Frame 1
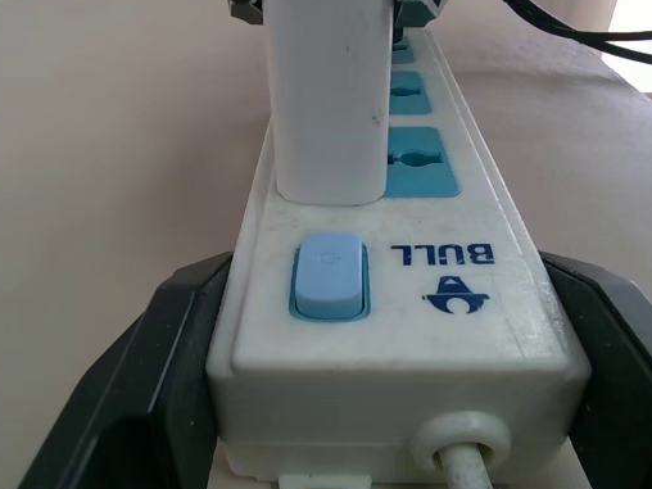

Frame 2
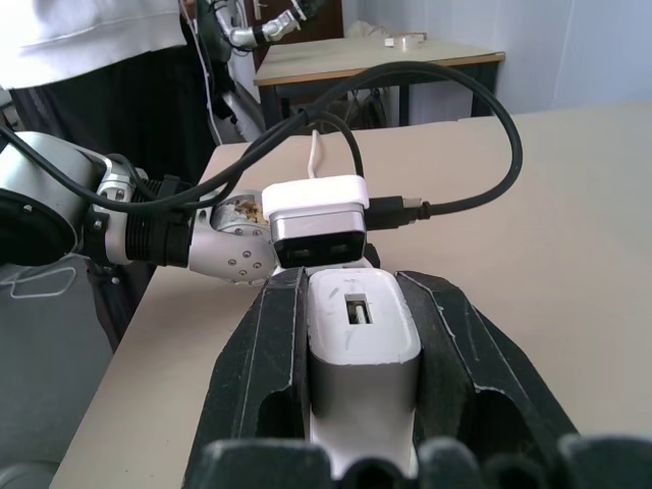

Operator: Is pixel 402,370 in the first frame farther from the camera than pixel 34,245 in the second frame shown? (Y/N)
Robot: N
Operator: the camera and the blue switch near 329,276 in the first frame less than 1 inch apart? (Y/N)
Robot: N
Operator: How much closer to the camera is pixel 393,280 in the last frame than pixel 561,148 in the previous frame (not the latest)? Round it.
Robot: 4 inches
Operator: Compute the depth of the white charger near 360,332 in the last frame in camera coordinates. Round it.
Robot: 3 inches
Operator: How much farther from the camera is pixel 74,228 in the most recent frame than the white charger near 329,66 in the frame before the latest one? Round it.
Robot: 6 inches
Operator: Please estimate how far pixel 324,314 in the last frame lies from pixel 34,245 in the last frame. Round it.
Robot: 9 inches
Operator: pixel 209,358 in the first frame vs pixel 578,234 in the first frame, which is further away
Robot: Pixel 578,234 in the first frame
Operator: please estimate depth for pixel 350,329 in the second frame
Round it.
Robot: 3 inches
